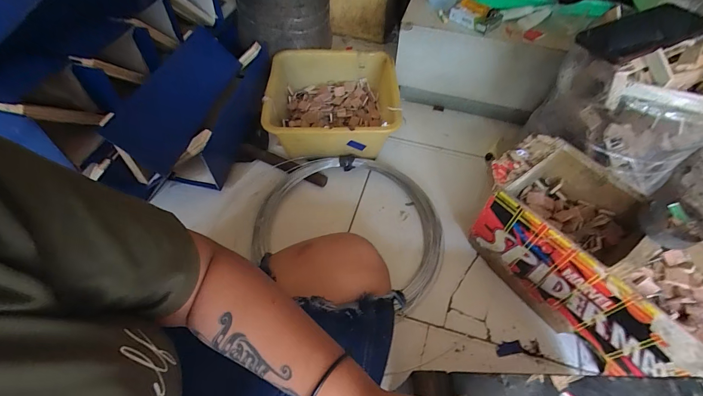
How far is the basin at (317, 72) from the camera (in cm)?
72.0
